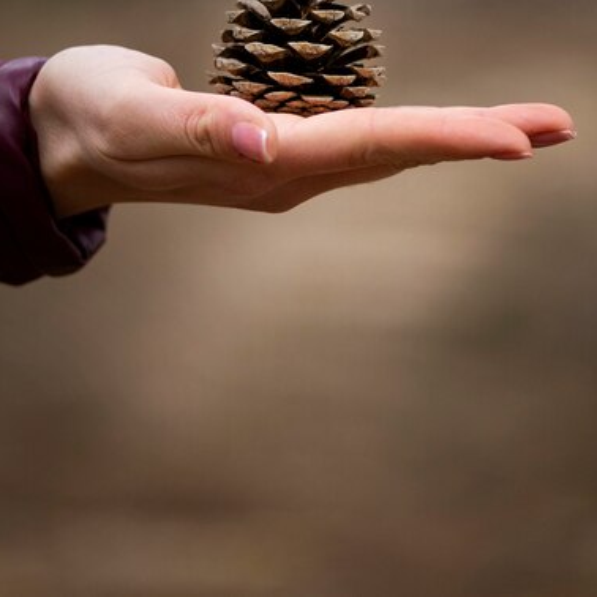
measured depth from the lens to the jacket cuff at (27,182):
693mm
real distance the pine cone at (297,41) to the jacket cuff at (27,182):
105mm
